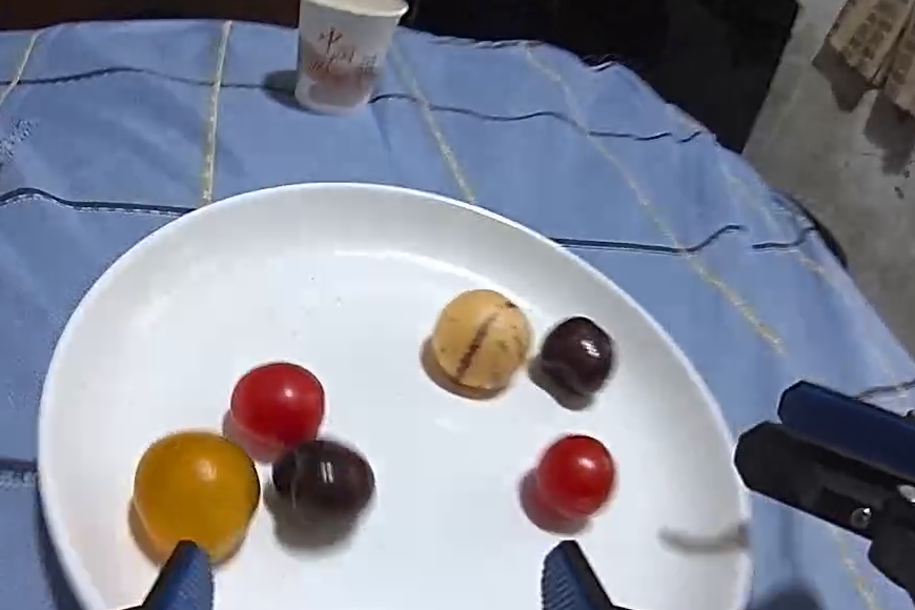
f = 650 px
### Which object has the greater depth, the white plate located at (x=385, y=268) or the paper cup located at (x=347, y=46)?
the paper cup

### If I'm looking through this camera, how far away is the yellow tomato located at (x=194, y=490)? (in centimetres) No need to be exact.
17 cm

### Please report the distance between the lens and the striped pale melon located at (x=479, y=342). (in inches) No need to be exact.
10 in

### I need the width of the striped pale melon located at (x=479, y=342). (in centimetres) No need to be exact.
4 cm

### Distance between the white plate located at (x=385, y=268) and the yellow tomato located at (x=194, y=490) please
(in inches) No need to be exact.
6 in

